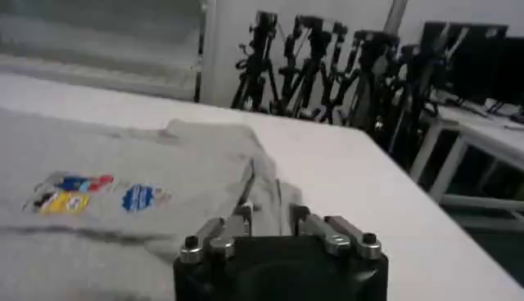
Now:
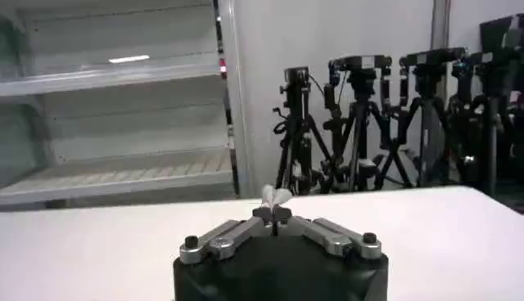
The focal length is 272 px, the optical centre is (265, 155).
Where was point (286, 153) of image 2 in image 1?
[243, 86]
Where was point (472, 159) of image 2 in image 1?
[381, 125]
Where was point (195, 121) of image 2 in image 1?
[163, 37]
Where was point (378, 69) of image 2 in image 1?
[335, 35]
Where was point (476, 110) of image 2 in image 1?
[397, 91]
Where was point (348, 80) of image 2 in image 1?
[308, 37]
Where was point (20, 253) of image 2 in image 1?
[23, 100]
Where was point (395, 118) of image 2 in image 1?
[338, 82]
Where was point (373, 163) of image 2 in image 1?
[311, 114]
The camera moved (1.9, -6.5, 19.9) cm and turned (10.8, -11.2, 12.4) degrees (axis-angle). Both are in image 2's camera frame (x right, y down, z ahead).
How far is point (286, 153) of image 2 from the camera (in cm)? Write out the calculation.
Match in image 1: (243, 86)
Lens distortion: small
Corrected for the turn = (243, 86) rotated by (-10.8, 11.2, -12.4) degrees = (287, 139)
Disparity in y = 139 - 153 = -14 px
Pixels from centre = 139 - 155 = -16 px
Depth = (focal length * move down - pixels from centre * move ahead) / disparity = (272 * (-6.5) - (-16) * 19.9) / (-14) = (-1768 - (-318.4)) / (-14) = -1449.6 / (-14) = 103.5 cm
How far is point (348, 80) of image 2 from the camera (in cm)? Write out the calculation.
Match in image 1: (308, 37)
Lens distortion: small
Corrected for the turn = (308, 37) rotated by (-10.8, 11.2, -12.4) degrees = (339, 78)
Disparity in x = 339 - 348 = -9 px, too small to triangulate
Estimated depth: about 108.2 cm
